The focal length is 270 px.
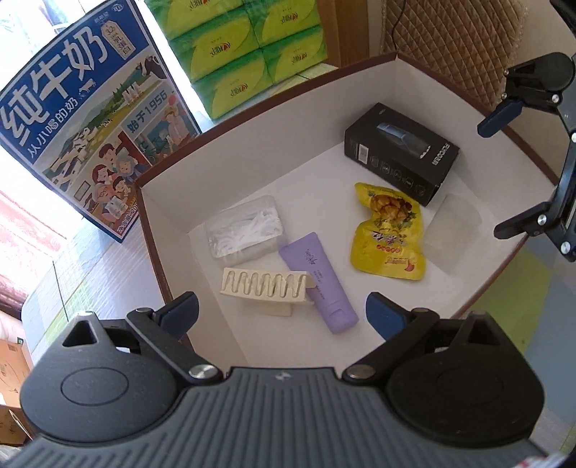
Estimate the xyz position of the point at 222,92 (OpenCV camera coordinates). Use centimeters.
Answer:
(-10.1, -22.9, 39.8)

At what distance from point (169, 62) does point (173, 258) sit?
0.296 m

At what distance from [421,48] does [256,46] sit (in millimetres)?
569

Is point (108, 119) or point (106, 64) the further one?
point (108, 119)

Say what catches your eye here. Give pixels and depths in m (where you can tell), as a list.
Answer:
- purple tube (319,281): 0.256 m
- clear plastic cup (452,230)
- yellow snack pouch (391,238): 0.265 m
- blue milk carton (83,119): 0.227 m
- black boxed shaver (401,153): 0.274 m

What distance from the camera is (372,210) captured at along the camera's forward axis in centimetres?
27.7

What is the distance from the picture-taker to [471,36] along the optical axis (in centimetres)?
44.2

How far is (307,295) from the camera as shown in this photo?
0.846 ft

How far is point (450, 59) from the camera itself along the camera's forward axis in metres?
0.548

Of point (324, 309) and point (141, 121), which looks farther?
point (141, 121)

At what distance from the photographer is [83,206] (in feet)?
0.892

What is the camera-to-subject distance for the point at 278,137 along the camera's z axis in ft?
0.945

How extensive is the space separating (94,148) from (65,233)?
0.255m

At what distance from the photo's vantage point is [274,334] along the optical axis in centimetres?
25.7

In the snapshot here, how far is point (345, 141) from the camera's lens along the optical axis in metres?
0.318

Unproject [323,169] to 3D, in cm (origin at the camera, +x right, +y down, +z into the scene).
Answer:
(5.2, -7.8, 33.8)

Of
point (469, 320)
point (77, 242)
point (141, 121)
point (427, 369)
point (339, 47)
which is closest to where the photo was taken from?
point (427, 369)

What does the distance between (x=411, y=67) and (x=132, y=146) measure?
375 mm
